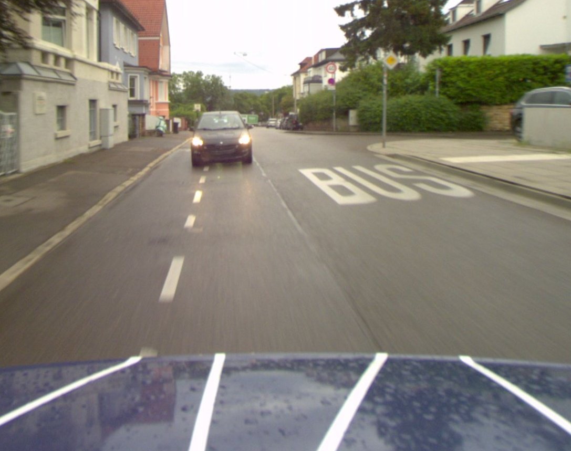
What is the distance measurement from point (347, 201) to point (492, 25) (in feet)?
85.8

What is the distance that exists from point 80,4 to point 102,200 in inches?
329

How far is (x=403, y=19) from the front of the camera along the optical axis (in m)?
30.6

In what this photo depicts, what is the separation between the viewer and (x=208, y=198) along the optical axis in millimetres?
8792

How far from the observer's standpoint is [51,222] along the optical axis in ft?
21.9

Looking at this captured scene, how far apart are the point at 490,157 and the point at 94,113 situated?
471 inches

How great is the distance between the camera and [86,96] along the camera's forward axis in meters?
13.7

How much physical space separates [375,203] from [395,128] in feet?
54.5

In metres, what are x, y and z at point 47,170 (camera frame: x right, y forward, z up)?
(-5.76, 10.86, 1.26)

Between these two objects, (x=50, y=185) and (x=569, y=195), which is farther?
(x=50, y=185)

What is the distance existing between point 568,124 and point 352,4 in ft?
66.6

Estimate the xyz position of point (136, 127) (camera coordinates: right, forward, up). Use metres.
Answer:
(-7.80, 23.58, 4.96)

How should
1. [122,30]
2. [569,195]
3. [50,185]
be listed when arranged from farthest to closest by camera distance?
[122,30], [50,185], [569,195]

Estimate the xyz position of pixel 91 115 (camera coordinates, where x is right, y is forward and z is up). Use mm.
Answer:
(-6461, 14739, 3542)

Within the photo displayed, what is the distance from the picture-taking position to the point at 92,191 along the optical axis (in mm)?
8927

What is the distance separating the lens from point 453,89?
23585mm

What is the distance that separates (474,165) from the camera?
36.8 ft

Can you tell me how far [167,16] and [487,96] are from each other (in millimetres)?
31662

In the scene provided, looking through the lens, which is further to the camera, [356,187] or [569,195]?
[356,187]

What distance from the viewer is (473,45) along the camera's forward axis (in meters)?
31.5

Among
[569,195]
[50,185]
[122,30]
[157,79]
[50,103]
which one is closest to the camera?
[569,195]

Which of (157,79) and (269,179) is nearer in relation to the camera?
(269,179)

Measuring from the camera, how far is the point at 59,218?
6.92 meters
